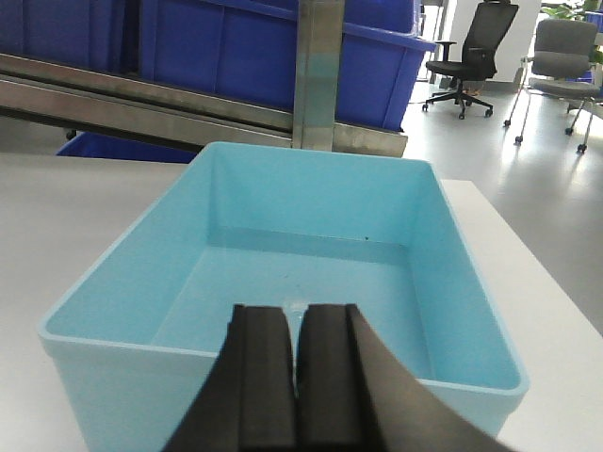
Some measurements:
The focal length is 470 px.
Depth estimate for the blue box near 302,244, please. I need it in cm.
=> Approximately 52.0 cm.
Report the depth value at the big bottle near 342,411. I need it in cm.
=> Can't see any big bottle.
